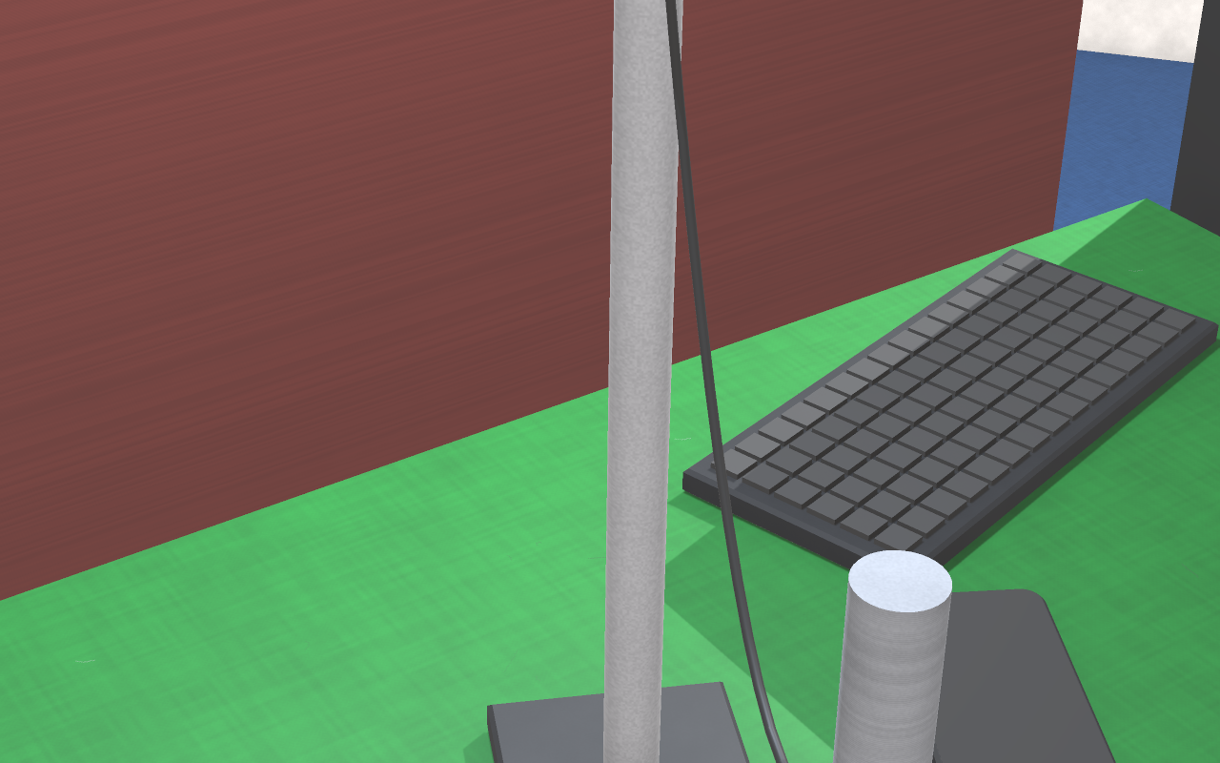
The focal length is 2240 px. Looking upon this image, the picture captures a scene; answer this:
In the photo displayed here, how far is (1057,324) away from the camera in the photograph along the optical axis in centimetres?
120.0

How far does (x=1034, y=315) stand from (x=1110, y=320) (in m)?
0.040

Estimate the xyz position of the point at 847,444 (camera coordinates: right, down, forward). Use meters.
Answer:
(0.116, 0.031, 1.097)

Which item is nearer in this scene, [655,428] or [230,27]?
[655,428]

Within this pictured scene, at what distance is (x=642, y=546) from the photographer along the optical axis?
0.815m

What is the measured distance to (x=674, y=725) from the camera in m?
0.920

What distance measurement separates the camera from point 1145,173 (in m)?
3.242

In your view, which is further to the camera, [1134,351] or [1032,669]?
[1134,351]

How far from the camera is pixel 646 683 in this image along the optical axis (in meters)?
0.850

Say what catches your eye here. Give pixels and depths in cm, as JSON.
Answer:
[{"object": "keyboard", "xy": [953, 413], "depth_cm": 112.1}]

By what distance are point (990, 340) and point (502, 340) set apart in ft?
0.864

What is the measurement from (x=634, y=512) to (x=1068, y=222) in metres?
2.399

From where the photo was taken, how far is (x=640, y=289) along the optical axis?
75.8 cm

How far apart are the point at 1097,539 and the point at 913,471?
9.2 centimetres

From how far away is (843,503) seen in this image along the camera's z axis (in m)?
1.053

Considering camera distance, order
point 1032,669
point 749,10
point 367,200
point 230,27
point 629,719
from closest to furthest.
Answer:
point 629,719 < point 1032,669 < point 230,27 < point 367,200 < point 749,10

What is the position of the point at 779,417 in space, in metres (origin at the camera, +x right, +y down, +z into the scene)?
(0.085, 0.018, 1.122)

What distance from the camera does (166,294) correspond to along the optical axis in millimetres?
1087
